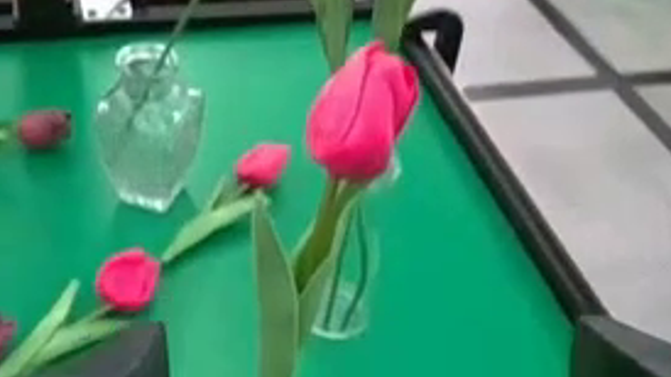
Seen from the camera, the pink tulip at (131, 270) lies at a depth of 560mm.
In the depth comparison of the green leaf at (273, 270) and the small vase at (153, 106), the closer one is the green leaf.
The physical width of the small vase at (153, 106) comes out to 80mm.
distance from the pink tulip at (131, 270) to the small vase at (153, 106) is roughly 121mm
